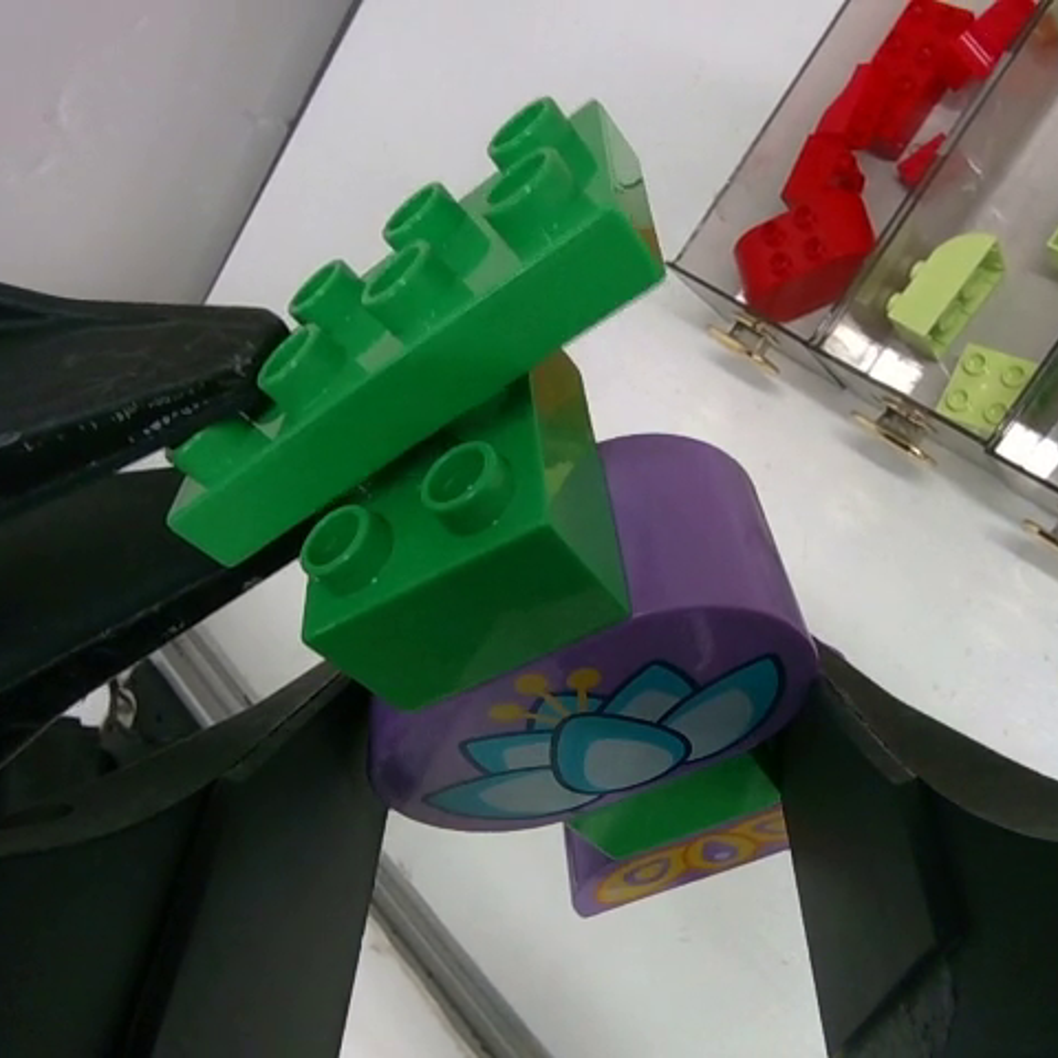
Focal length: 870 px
The camera sees the green block located at (494, 276) at a depth of 8.8 cm.
In reality, the lime brick located at (951, 285) is 3.3 cm wide.
